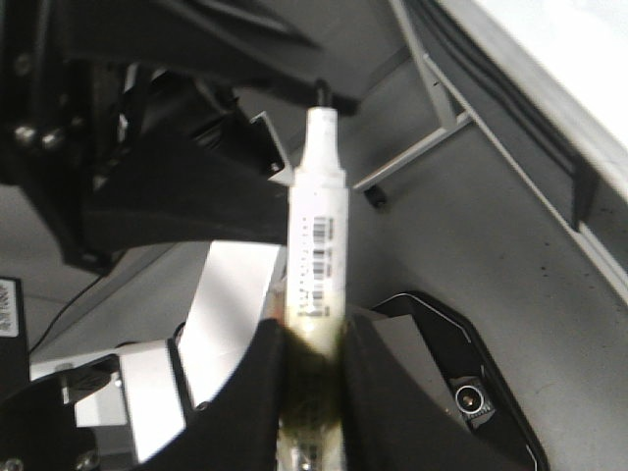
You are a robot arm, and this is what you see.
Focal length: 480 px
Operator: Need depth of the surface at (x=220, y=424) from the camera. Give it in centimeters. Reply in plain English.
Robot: The depth is 7.3 cm.
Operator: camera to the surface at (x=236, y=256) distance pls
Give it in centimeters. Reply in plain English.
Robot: Estimated at 58.0 cm.
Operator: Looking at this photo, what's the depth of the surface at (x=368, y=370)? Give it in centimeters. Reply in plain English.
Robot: The camera is 8.8 cm from the surface at (x=368, y=370).
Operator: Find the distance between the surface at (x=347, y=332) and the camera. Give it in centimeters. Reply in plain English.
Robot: 10.6 cm.
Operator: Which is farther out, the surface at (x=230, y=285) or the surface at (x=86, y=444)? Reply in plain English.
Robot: The farther one is the surface at (x=230, y=285).
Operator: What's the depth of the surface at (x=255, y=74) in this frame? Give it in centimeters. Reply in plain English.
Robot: Approximately 11.2 cm.
